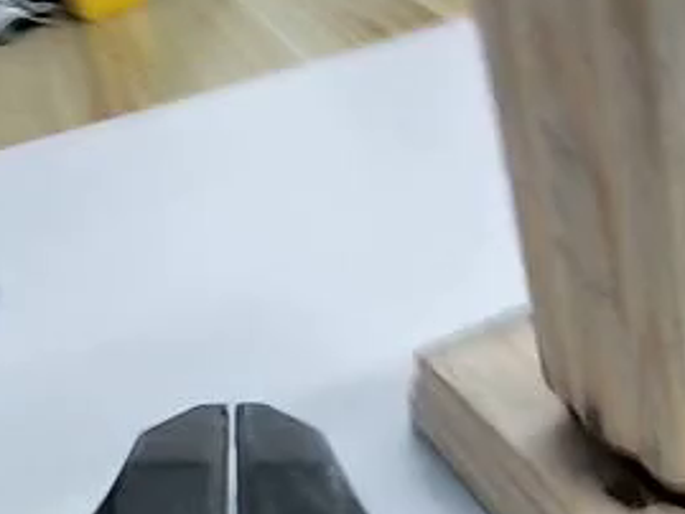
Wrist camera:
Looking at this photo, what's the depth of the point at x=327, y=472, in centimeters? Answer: Depth: 7.3 cm.
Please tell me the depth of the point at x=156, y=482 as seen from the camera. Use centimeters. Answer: Looks like 6.9 cm.
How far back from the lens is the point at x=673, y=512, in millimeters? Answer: 155 mm, roughly.
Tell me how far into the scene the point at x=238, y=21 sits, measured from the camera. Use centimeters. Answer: Depth: 48.8 cm.
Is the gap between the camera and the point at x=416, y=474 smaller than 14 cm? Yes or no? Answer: no
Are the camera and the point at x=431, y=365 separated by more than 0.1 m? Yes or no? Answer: yes
